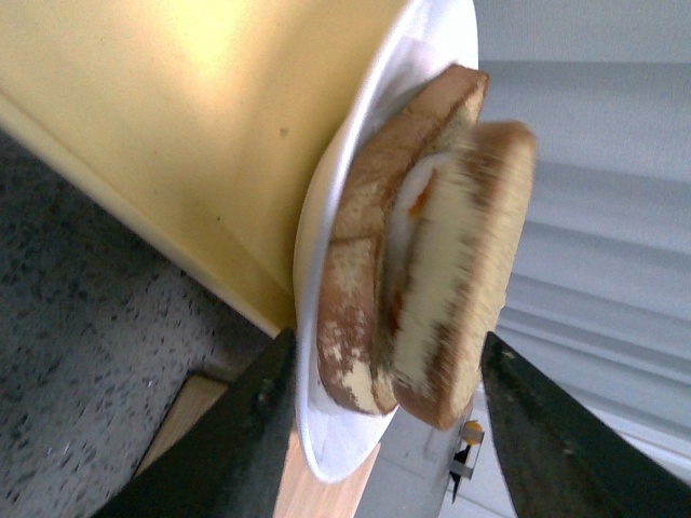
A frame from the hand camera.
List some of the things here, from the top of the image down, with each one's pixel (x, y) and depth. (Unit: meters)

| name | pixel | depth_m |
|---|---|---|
| yellow tray | [204, 127] | 0.108 |
| bread sandwich | [429, 220] | 0.116 |
| wooden cutting board | [301, 494] | 0.191 |

